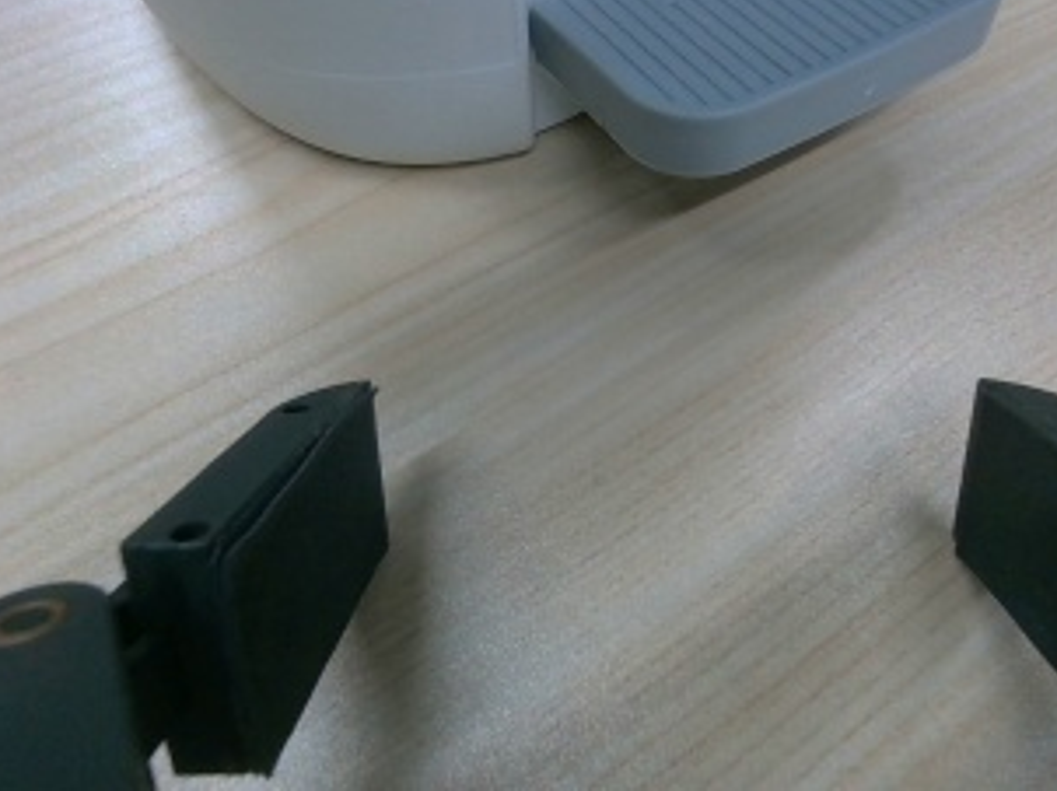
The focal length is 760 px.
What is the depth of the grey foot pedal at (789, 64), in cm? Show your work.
True size: about 6.3 cm
Opposite edges: (544, 64), (950, 64)
Apparent size = 950 - 544 = 406 px
Distance = focal length * true size / apparent size = 760 * 6.3 / 406 = 11.8 cm
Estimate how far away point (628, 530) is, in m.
0.107
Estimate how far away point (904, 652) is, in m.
0.100
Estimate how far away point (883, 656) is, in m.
0.099
